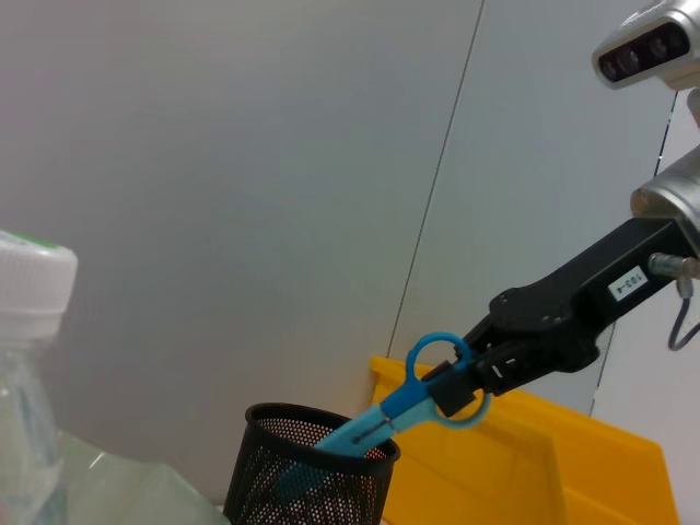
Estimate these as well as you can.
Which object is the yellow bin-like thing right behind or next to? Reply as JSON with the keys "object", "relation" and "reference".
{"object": "yellow bin-like thing", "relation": "next to", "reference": "black mesh cup"}

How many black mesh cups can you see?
There is one black mesh cup.

Would you say the blue scissors near 399,410 sits under 20 centimeters away from the camera? Reply YES or NO.
NO

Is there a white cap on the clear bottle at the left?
Yes, the clear bottle has a white cap.

What's the camera depth reading for point 299,104? Answer in centimetres. Roughly is fine.
46

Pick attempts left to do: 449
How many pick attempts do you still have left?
You have 449 pick attempts left.

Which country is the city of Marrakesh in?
Morocco

